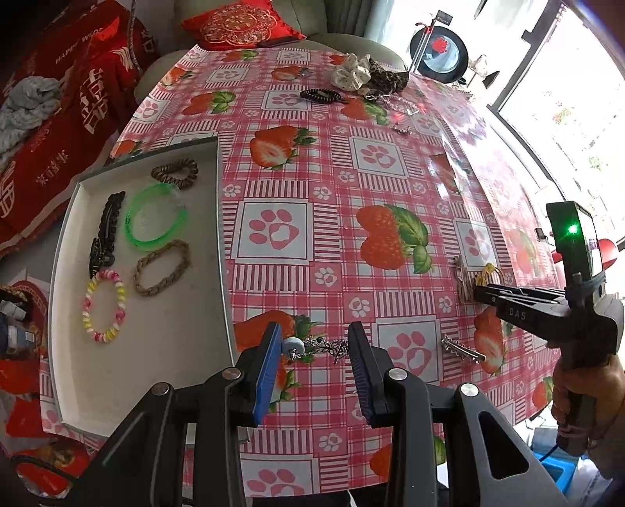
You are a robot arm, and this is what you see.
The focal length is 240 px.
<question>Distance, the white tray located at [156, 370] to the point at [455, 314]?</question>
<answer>29.9 cm</answer>
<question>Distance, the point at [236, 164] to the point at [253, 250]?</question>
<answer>11.7 cm</answer>
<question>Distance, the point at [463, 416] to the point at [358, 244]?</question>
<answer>19.6 cm</answer>
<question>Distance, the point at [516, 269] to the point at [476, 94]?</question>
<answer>227.8 cm</answer>
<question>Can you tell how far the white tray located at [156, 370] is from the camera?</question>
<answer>16.2 cm</answer>
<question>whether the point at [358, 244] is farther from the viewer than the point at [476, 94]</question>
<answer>No</answer>
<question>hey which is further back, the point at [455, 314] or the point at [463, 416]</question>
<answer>The point at [455, 314]</answer>
